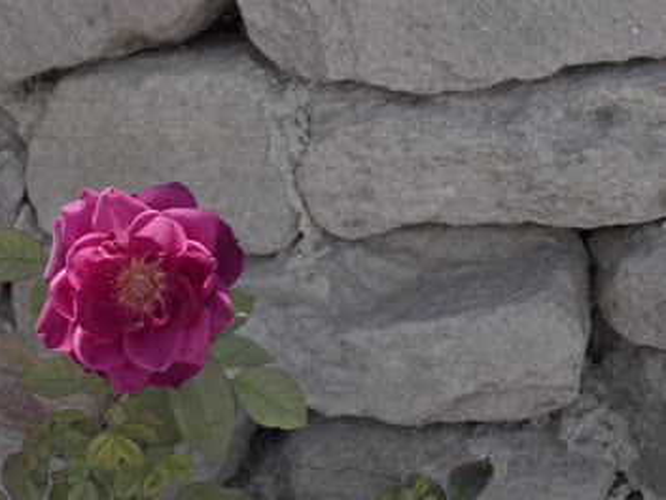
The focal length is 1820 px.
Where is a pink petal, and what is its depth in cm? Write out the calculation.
Position in the image: (227, 254)
Opposite edges: (224, 222), (231, 285)
Size in the image = √((231 − 224)² + (285 − 222)²) = 63 px
True size ≈ 2.7 cm
Depth = focal length × true size / size in the image = 1820 × 2.7 / 63 = 78.0 cm
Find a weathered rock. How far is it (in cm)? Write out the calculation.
Position in the image: (430, 322)
Opposite edges: (245, 330), (585, 322)
Size in the image = √((585 − 245)² + (330 − 322)²) = 340 px
True size ≈ 17.8 cm
Depth = focal length × true size / size in the image = 1820 × 17.8 / 340 = 95.3 cm
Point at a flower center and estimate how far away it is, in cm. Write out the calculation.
Position in the image: (140, 286)
Opposite edges: (137, 311), (144, 260)
Size in the image = √((144 − 137)² + (311 − 260)²) = 51 px
True size ≈ 2.1 cm
Depth = focal length × true size / size in the image = 1820 × 2.1 / 51 = 74.9 cm
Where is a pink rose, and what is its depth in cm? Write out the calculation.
Position in the image: (139, 285)
Opposite edges: (103, 375), (180, 184)
Size in the image = √((180 − 103)² + (375 − 184)²) = 206 px
True size ≈ 8.5 cm
Depth = focal length × true size / size in the image = 1820 × 8.5 / 206 = 75.1 cm
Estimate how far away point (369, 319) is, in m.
0.958
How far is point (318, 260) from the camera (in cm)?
97.1
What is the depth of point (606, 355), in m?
0.977
